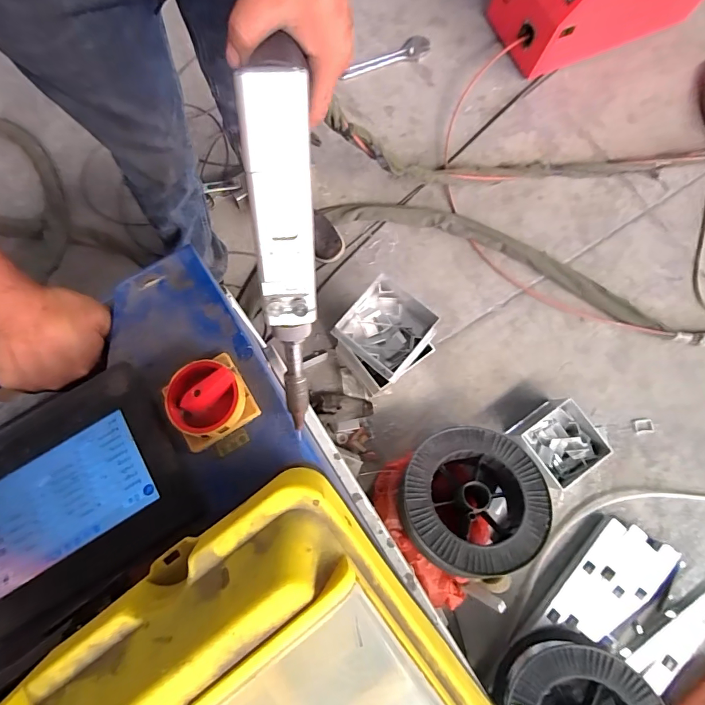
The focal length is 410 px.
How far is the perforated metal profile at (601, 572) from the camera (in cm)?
96.1
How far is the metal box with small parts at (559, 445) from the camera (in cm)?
100.4
